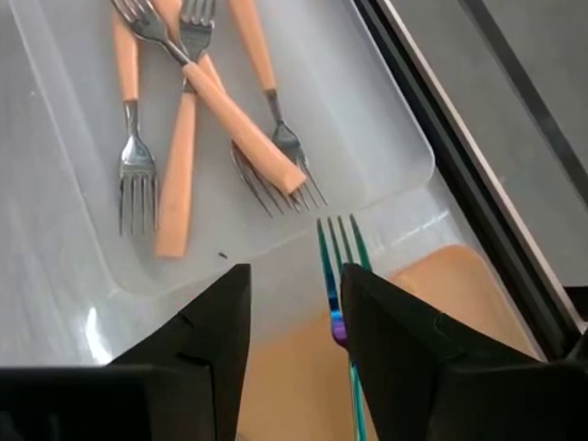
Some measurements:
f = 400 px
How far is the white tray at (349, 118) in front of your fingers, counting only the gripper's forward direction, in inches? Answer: 8 in from the fingertips.
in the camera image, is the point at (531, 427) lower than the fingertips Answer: Yes.
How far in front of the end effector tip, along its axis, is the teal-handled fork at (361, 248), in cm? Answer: 9 cm along the approach axis.
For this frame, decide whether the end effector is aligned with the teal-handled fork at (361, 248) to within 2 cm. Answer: No
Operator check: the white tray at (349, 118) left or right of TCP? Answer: The answer is right.
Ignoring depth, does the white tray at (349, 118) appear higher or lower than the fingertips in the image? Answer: In the image, the white tray at (349, 118) appears higher than the fingertips.
